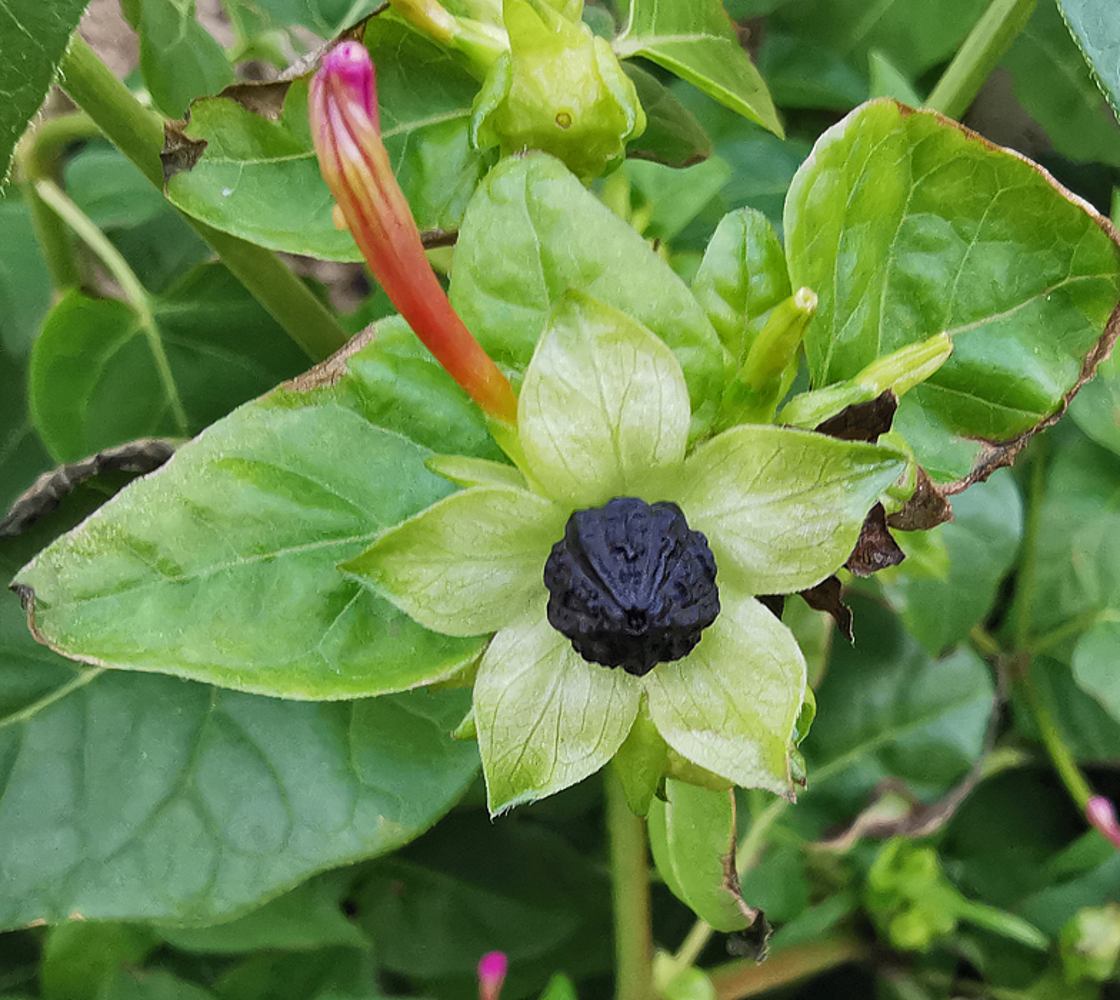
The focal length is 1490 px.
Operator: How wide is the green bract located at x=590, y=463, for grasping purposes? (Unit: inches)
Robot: Close to 0.7 in.
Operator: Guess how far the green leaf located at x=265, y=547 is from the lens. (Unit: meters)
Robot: The camera is 0.065 m from the green leaf located at x=265, y=547.
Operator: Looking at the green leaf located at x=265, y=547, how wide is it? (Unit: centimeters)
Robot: It measures about 1.3 cm.
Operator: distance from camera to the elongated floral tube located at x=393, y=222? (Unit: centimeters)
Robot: Roughly 5.3 cm.
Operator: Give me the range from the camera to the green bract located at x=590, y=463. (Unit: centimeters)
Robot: About 5.7 cm.
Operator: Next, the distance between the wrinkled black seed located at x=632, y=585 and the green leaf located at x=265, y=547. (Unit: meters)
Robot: 0.019 m
